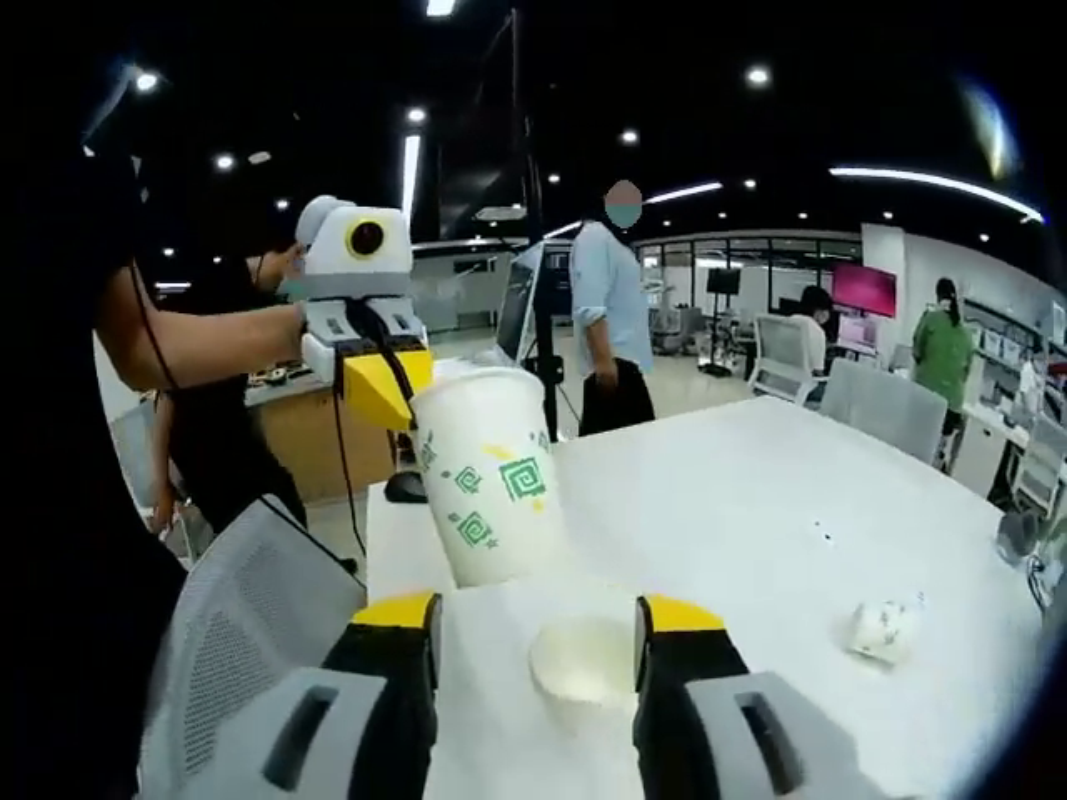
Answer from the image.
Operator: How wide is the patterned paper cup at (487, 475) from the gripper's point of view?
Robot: Roughly 5.4 centimeters
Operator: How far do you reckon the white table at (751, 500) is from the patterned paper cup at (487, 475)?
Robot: Roughly 51.8 centimeters
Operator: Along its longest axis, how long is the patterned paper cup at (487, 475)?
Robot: Roughly 8.6 centimeters
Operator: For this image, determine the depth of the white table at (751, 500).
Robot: Roughly 48.4 centimeters
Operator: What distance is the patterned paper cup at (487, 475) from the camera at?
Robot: Roughly 13.2 centimeters
